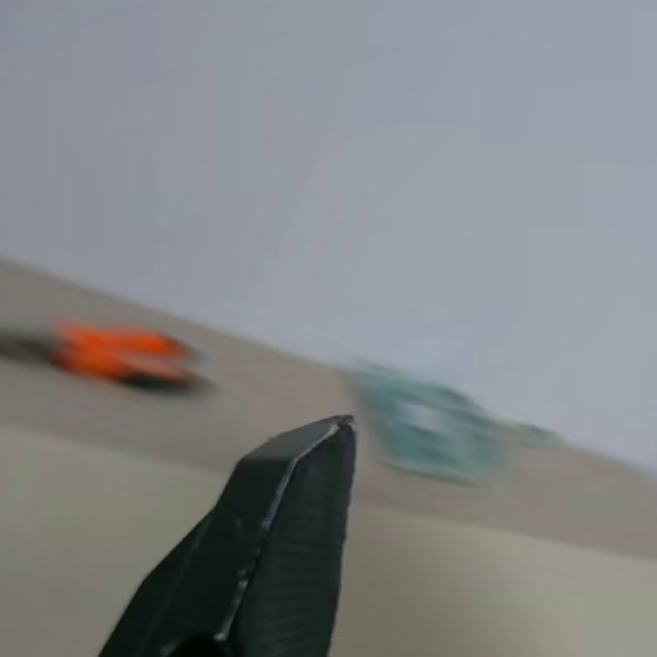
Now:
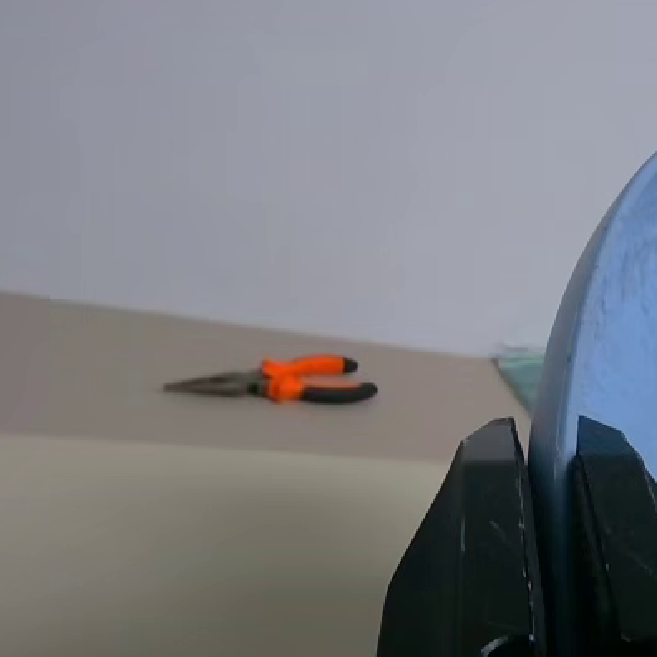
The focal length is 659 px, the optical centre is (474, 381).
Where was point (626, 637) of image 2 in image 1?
on the gripper
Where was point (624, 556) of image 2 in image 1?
on the gripper
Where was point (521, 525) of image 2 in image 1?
on the gripper
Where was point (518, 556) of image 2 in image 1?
on the gripper
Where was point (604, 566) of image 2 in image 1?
on the gripper
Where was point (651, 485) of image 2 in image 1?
on the gripper
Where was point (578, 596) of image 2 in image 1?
on the gripper
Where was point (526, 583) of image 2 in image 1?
on the gripper
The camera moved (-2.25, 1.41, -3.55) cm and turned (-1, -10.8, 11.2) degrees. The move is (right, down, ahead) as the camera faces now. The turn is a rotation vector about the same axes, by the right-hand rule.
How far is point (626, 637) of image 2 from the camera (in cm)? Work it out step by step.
In image 1: it moves with the camera, so can't triangulate
Depth by eye ~ 6.0 cm
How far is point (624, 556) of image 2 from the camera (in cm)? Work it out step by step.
In image 1: it moves with the camera, so can't triangulate
Depth by eye ~ 6.6 cm
